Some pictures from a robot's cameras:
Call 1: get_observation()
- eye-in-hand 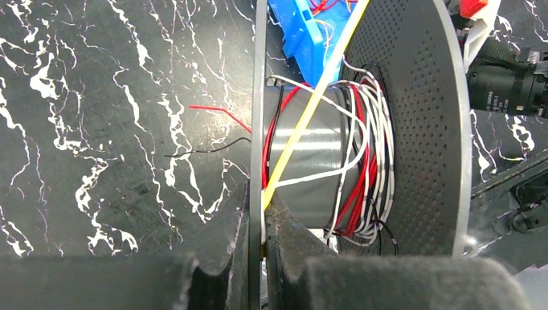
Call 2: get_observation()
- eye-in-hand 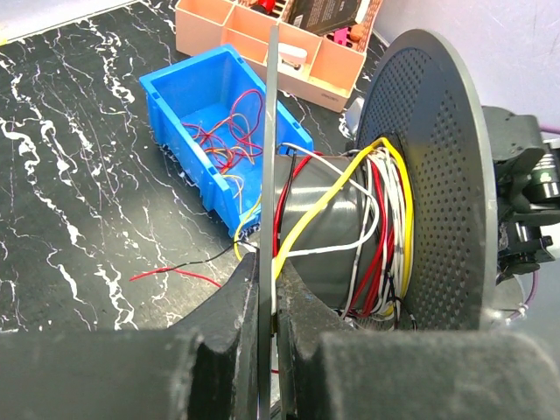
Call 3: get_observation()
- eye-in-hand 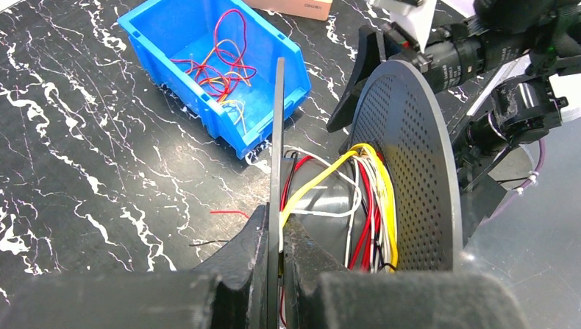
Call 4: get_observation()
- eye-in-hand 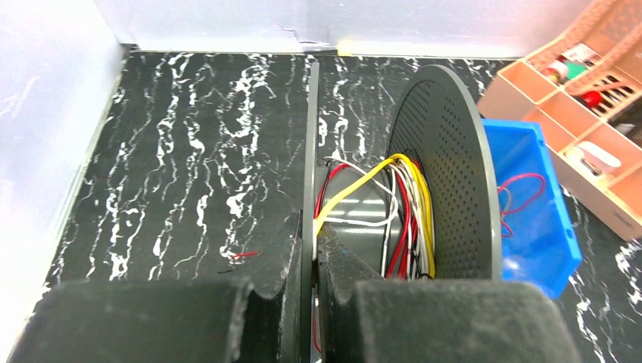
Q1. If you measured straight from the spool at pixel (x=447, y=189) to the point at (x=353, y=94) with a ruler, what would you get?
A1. Approximately 52.5 centimetres.

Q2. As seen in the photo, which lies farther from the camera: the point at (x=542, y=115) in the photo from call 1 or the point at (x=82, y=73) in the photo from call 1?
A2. The point at (x=82, y=73) in the photo from call 1 is further away.

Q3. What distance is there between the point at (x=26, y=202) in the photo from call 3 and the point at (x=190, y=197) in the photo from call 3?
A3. My estimate is 22.7 centimetres.

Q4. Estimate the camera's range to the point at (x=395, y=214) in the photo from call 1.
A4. The depth is 15.1 centimetres.

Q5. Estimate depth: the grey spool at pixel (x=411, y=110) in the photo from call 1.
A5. 13.9 centimetres from the camera.

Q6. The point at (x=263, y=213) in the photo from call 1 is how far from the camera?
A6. That's 10.9 centimetres.

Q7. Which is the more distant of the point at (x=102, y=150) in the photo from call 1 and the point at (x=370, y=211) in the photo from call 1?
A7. That's the point at (x=102, y=150) in the photo from call 1.

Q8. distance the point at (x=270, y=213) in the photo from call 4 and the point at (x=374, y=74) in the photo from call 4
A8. Estimated: 36.3 centimetres.

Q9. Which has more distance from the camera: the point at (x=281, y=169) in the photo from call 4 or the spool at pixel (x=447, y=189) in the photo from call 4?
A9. The point at (x=281, y=169) in the photo from call 4 is further away.

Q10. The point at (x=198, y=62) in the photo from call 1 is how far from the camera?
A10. Close to 44.4 centimetres.

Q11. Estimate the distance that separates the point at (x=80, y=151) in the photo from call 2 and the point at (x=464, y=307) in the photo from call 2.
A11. Straight line: 58.5 centimetres.

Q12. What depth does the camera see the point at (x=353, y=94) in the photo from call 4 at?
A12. Roughly 63.8 centimetres from the viewpoint.

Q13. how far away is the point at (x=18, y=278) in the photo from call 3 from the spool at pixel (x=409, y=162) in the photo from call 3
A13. 50.3 centimetres or so.

